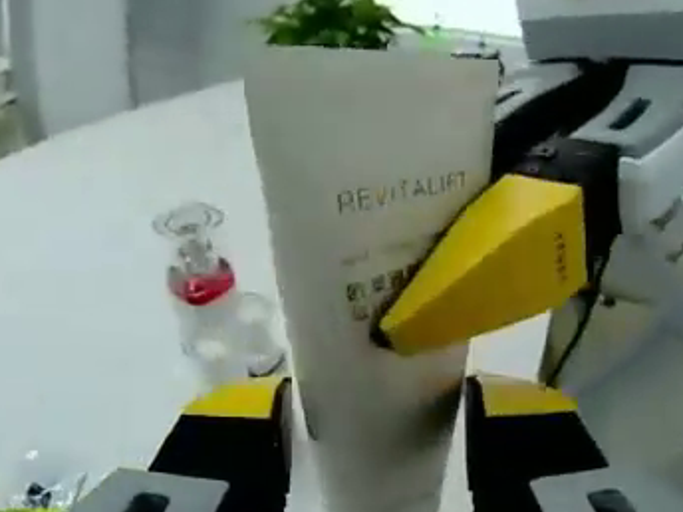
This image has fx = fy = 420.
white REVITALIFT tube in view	Yes
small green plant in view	Yes
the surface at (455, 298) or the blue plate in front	Not in view
